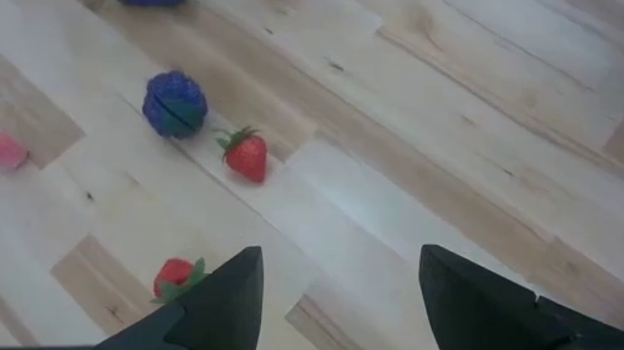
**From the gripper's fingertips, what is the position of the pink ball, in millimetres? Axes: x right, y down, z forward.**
(-246, -49, 209)

